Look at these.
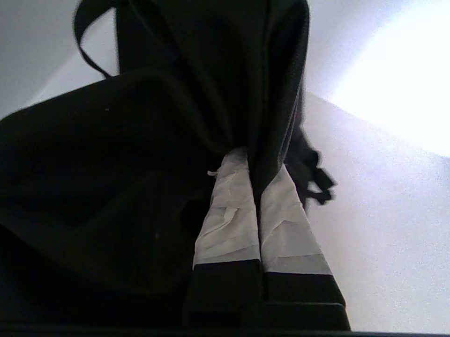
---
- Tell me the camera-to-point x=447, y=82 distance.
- 47.8 centimeters
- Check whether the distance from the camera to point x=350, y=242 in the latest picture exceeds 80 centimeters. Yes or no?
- no
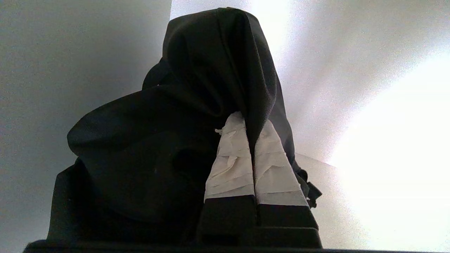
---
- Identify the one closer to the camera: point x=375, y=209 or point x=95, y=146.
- point x=95, y=146
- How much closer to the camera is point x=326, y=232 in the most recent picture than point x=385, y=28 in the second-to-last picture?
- 5.9 centimeters
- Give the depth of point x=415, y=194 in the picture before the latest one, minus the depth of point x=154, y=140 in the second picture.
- 37.1 centimeters
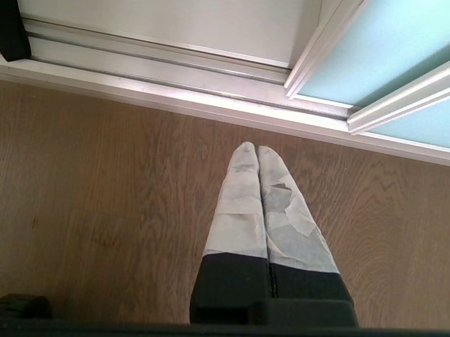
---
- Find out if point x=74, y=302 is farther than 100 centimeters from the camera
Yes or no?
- no
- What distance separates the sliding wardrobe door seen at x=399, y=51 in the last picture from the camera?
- 32.0 centimeters
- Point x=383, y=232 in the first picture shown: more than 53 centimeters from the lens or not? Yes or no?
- no
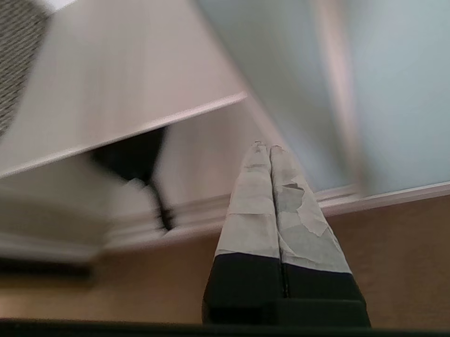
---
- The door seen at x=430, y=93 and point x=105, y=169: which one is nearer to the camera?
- the door seen at x=430, y=93
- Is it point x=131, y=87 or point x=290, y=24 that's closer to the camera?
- point x=290, y=24
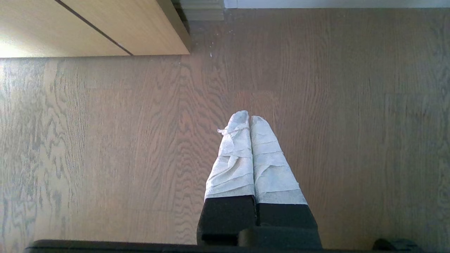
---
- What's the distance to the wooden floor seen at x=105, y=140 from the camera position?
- 62.8 centimeters
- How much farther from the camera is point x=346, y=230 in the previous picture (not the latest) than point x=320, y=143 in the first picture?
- 40.6 centimeters
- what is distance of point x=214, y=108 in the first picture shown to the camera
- 12.3 centimeters
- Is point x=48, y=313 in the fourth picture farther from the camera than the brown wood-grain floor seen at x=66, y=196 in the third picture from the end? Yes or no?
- yes
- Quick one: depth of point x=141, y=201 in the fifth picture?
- 61.7 centimeters
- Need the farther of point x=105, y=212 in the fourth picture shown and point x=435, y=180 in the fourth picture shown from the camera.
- point x=105, y=212 in the fourth picture shown
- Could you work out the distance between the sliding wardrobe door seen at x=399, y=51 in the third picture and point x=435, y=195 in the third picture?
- 43.8 centimeters
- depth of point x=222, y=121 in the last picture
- 61.2 centimeters
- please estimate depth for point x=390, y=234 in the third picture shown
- 61.9 centimeters
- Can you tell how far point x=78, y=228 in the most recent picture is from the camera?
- 62.4 centimeters
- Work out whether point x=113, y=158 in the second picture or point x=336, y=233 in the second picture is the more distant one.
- point x=336, y=233 in the second picture
